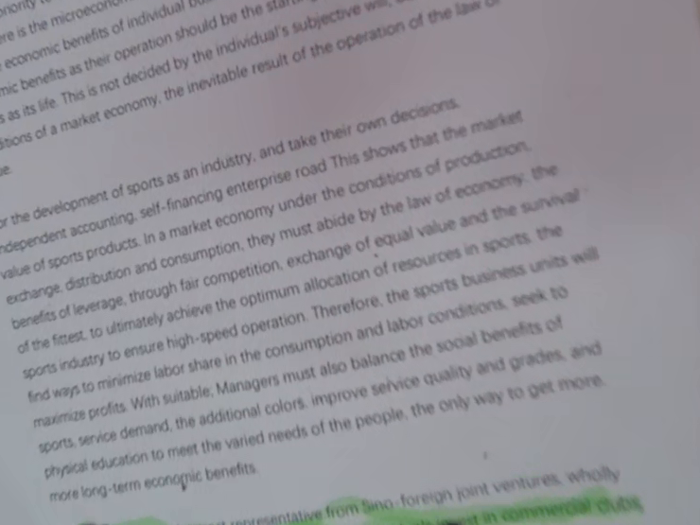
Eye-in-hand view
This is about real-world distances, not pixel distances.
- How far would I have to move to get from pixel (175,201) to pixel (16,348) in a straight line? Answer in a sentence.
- In the real scene, pixel (175,201) and pixel (16,348) are separated by 0.059m, point to point.
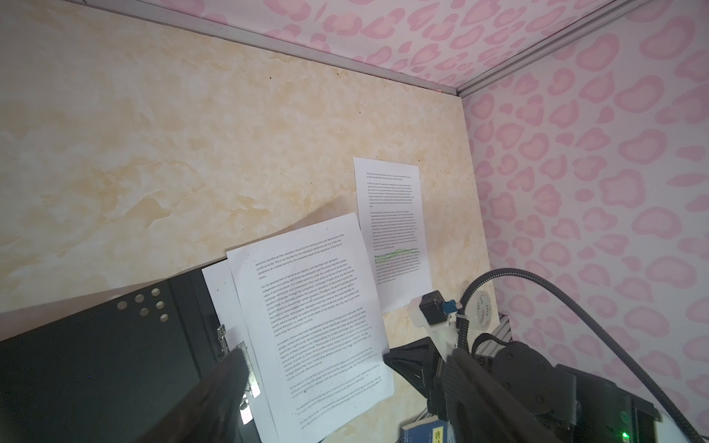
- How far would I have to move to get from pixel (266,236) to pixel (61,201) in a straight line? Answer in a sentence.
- In the real scene, pixel (266,236) and pixel (61,201) are separated by 0.212m, point to point.
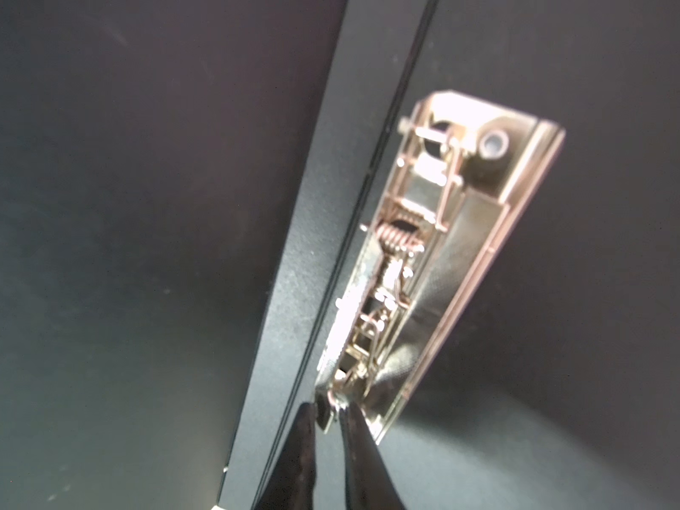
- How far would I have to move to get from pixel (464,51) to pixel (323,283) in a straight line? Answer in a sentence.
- In the real scene, pixel (464,51) and pixel (323,283) are separated by 0.068m, point to point.
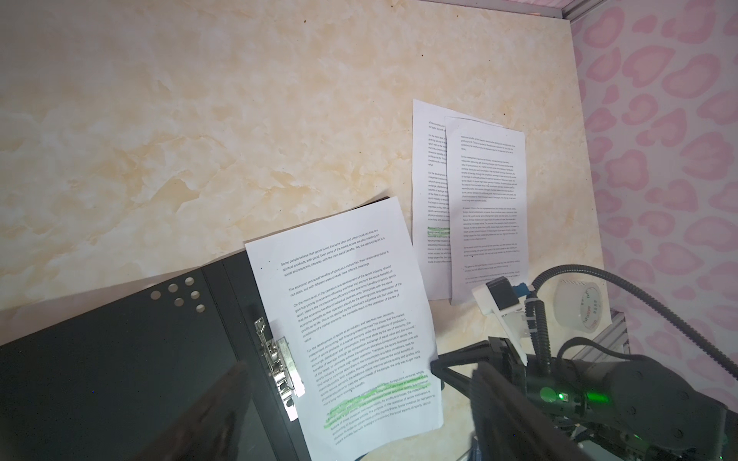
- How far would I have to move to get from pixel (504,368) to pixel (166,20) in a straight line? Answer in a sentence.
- In the real scene, pixel (504,368) and pixel (166,20) are separated by 0.518m, point to point.
